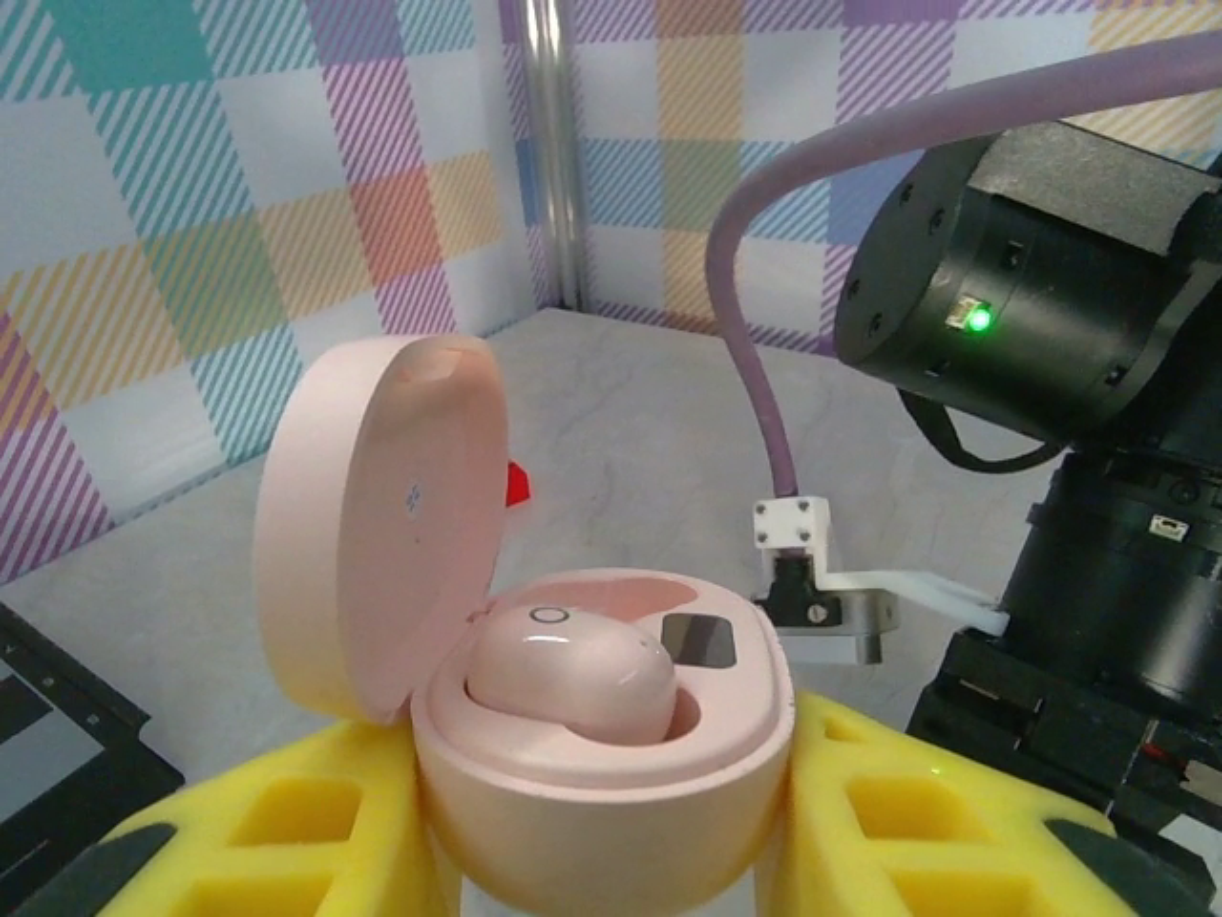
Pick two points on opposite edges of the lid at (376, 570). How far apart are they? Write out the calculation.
Real size ≈ 3.5 cm
Opposite edges: (366, 720), (394, 337)
Size in the image = √((394 - 366)² + (720 - 337)²) = 384 px
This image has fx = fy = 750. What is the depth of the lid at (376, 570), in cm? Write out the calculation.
Distance = focal length · real size / size in the image = 750 · 3.5 / 384 = 6.8 cm
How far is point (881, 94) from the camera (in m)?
0.611
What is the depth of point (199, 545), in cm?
47.5
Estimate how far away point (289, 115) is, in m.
0.563
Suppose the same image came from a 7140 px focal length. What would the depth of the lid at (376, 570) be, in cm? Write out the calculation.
Distance = focal length · real size / size in the image = 7140 · 3.5 / 384 = 65.1 cm
